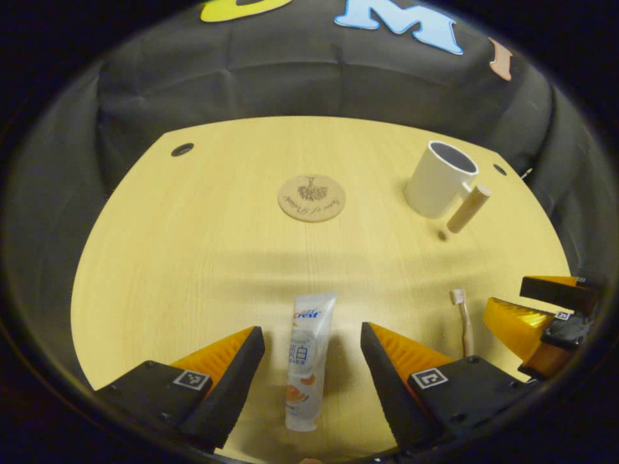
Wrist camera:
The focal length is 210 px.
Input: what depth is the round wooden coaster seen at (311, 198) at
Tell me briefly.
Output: 29.0 cm or so.
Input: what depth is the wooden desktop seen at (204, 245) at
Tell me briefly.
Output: 23.6 cm or so.
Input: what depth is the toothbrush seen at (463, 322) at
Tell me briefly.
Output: 17.9 cm or so.
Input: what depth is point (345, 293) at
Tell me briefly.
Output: 20.7 cm or so.
